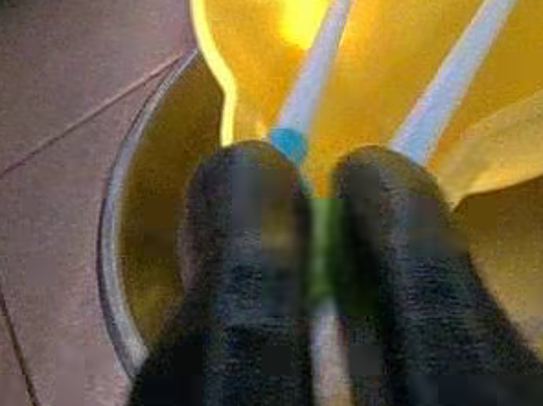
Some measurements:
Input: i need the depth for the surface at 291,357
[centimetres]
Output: Roughly 6.6 cm.
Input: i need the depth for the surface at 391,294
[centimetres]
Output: Roughly 7.0 cm.
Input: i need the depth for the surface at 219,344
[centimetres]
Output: Roughly 6.4 cm.
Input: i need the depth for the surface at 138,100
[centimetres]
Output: Roughly 25.8 cm.
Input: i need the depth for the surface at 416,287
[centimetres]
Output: Roughly 7.0 cm.
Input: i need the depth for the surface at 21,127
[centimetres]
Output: Roughly 27.0 cm.
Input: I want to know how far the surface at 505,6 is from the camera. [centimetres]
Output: Roughly 15.8 cm.
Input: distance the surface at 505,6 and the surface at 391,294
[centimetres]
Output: Roughly 10.8 cm.
